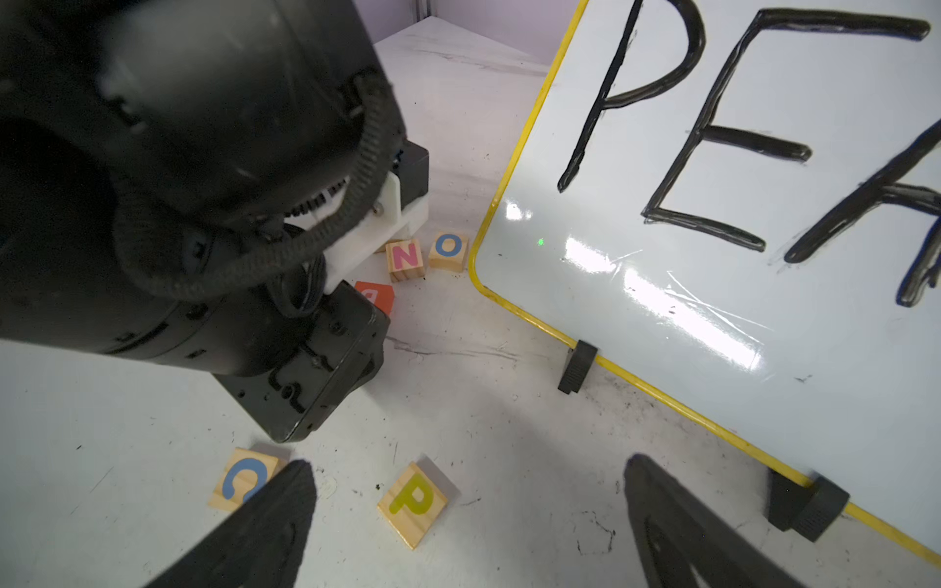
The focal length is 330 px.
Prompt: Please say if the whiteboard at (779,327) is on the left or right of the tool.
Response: right

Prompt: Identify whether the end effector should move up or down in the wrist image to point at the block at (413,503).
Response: down

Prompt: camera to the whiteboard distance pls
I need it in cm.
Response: approx. 18.9 centimeters

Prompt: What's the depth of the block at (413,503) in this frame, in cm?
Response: approx. 18.9 centimeters

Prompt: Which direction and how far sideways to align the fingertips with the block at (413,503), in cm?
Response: left by 3.0 centimeters

